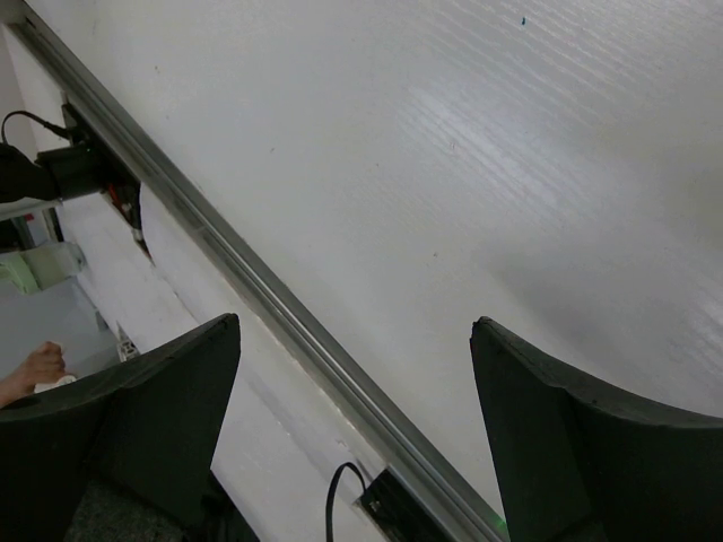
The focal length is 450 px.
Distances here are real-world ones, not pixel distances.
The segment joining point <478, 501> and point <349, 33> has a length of 0.308 m.
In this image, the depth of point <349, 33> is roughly 0.227 m.
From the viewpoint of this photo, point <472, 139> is 0.203 m away.
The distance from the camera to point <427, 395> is 0.300 m.
